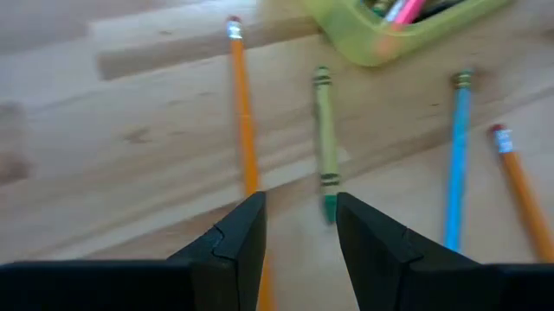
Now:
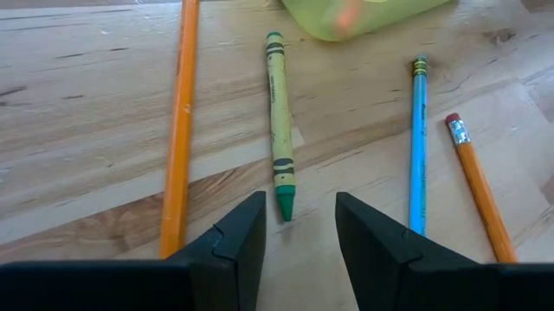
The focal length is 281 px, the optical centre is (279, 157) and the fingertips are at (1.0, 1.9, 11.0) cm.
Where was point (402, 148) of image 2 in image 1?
[442, 158]
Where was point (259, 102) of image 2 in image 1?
[309, 126]
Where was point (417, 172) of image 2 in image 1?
[456, 180]
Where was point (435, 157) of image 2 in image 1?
[476, 167]
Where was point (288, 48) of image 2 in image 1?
[335, 77]
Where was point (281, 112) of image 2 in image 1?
[327, 134]
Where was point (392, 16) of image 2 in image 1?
[435, 33]
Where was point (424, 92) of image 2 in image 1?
[466, 104]
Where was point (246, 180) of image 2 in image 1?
[301, 191]
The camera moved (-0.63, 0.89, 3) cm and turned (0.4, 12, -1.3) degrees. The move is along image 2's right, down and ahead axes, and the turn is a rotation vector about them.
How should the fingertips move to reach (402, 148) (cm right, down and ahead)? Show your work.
Same point in image 1: (442, 158)
Lens distortion: small
Without the rotation = (442, 158) rotated by (-0.4, -12, 1.3) degrees = (371, 163)
Parallax in x = 371 - 402 = -31 px
Pixels from centre = 371 - 279 = 92 px
Depth = (focal length × move right - pixels from centre × move ahead) / parallax = (281 × (-0.63) - 92 × 3) / (-31) = (-177.03 - 276) / (-31) = -453.03 / (-31) = 14.6 cm
Right of the camera = (x - centre x) × depth / focal length = (402 - 279) × 14.6 / 281 = 6.4 cm
Down from the camera = (y - centre y) × depth / focal length = (148 - 157) × 14.6 / 281 = -0.5 cm
From the fingertips = (right, down, depth) - fingertips = (6.4, -0.5, 14.6) - (1.0, 1.9, 11.0) = (5.4, -2.4, 3.6) cm
Would the fingertips close on that exact spot? no
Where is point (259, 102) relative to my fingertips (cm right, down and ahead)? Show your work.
Same point in image 1: (309, 126)
Lens distortion: small
Without the rotation = (309, 126) rotated by (-0.4, -12, 1.3) degrees = (251, 128)
Parallax in y = 128 - 102 = 26 px
Pixels from centre = 128 - 157 = -29 px
Depth = (focal length × move down - pixels from centre × move ahead) / parallax = (281 × 0.89 - (-29) × 3) / 26 = (250.09 - (-87)) / 26 = 337.09 / 26 = 13.0 cm
Right of the camera = (x - centre x) × depth / focal length = (259 - 279) × 13.0 / 281 = -0.9 cm
Down from the camera = (y - centre y) × depth / focal length = (102 - 157) × 13.0 / 281 = -2.5 cm
From the fingertips = (right, down, depth) - fingertips = (-0.9, -2.5, 13.0) - (1.0, 1.9, 11.0) = (-1.9, -4.4, 2.0) cm
Would the fingertips close on that exact spot? no
